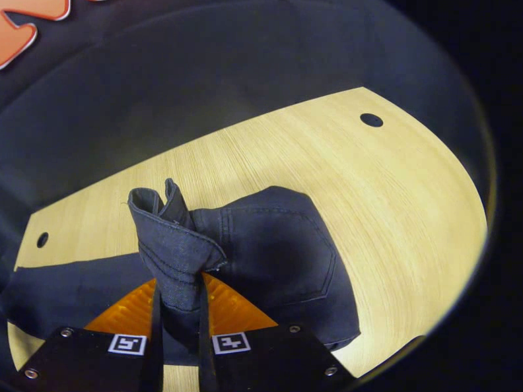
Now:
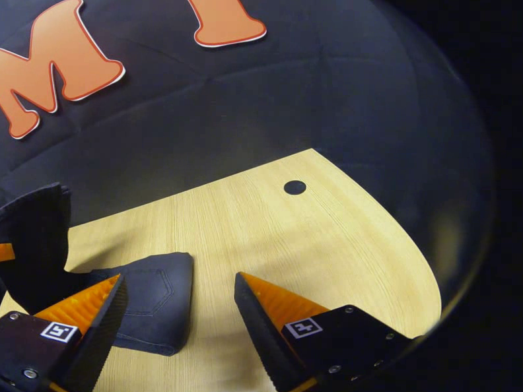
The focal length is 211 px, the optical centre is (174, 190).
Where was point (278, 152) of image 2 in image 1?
[333, 87]
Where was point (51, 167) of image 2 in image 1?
[50, 103]
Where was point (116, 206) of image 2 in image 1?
[146, 152]
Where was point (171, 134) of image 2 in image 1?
[235, 48]
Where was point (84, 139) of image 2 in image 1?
[107, 52]
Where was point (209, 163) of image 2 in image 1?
[271, 91]
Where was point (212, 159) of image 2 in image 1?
[276, 86]
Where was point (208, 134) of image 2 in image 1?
[276, 54]
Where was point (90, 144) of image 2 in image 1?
[116, 59]
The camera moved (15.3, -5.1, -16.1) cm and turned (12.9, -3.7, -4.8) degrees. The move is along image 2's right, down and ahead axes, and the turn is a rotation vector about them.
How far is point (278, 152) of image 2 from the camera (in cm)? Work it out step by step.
In image 1: (333, 87)
Lens distortion: too large to triangulate
Depth by eye ≈ 54.1 cm
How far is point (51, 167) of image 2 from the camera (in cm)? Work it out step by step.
In image 1: (50, 103)
Lens distortion: too large to triangulate
Depth by eye ≈ 52.0 cm
